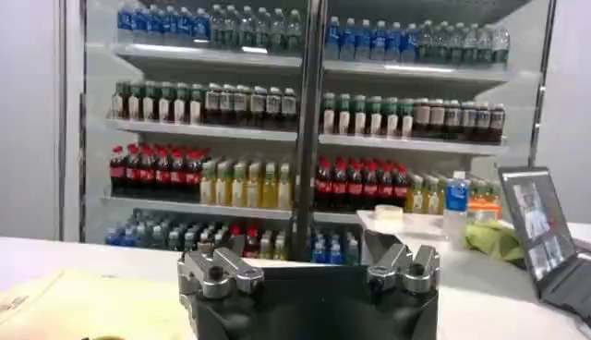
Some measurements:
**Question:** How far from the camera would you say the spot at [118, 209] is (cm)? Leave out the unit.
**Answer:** 157

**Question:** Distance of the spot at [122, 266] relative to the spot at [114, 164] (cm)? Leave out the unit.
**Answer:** 102

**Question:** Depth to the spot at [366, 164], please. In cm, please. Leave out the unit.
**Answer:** 153

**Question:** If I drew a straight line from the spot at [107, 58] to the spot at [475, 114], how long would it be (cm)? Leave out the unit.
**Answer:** 175

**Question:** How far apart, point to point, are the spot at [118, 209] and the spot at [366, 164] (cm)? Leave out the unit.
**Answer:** 129

